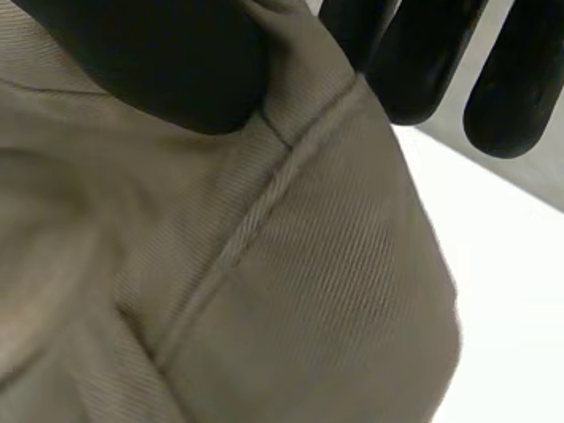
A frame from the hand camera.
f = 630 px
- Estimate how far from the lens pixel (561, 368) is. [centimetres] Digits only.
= 37.7
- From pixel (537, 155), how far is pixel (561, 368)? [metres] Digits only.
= 0.308
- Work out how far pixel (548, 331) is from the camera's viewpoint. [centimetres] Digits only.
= 40.9
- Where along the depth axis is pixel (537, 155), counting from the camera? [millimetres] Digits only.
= 628
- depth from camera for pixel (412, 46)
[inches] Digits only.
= 4.8
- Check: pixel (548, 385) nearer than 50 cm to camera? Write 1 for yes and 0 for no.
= 1
